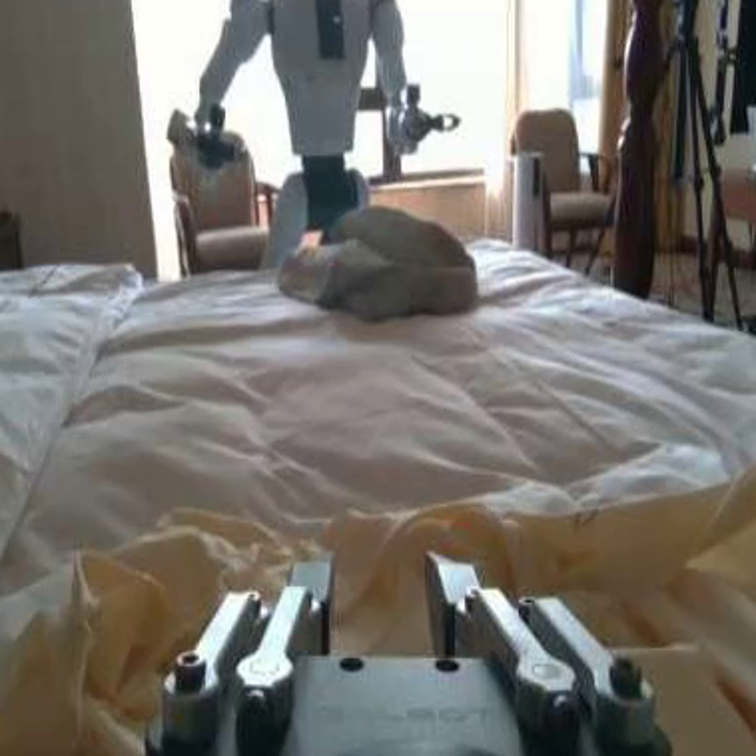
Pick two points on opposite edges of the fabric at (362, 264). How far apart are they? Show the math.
True size ~ 44.5 cm
Edges: (286, 264), (473, 264)
Size in pixels = 473 - 286 = 187 px
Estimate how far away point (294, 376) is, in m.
0.969
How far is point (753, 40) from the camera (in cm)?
399.8
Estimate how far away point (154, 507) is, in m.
0.670
